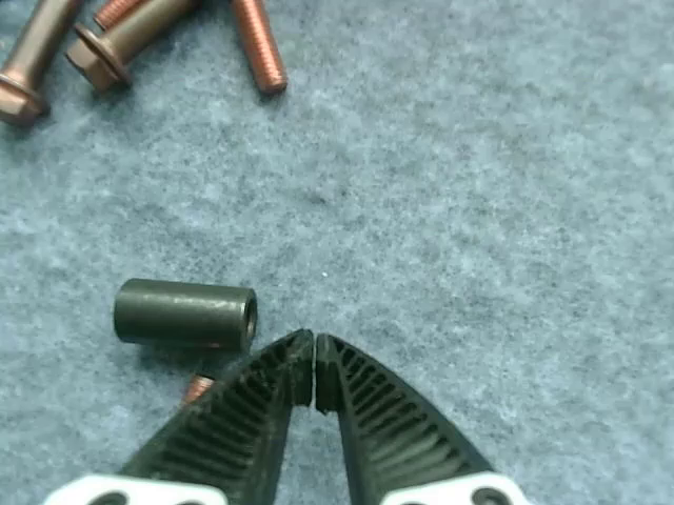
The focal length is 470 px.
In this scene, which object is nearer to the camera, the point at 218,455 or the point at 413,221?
the point at 218,455

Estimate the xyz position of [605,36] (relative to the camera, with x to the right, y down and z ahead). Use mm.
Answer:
(81, -68, 150)

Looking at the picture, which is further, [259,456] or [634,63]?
[634,63]

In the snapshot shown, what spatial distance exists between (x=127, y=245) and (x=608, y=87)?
154 millimetres

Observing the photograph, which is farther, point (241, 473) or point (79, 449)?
point (79, 449)

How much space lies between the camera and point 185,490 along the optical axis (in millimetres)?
71

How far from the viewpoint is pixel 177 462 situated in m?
0.082

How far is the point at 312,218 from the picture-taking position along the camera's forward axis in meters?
0.142

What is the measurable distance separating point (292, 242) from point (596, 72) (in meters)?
0.108

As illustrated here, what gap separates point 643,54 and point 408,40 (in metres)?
0.074

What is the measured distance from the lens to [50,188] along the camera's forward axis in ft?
0.474

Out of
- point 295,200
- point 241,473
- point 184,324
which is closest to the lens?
point 241,473

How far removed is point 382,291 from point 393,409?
48mm

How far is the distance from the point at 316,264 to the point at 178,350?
4.7cm

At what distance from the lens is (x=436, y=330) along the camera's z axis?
0.137 m

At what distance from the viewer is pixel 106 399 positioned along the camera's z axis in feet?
0.444

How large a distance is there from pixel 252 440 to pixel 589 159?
0.406 ft

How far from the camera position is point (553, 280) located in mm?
139

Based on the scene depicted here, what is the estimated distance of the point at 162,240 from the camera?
14.2 centimetres

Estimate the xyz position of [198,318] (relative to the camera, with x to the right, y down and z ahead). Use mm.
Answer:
(-39, 17, 123)

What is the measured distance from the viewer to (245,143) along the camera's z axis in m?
0.146

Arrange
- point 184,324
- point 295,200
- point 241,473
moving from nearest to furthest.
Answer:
point 241,473, point 184,324, point 295,200

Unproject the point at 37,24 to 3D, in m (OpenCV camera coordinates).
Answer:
(-0.094, -0.069, 0.143)
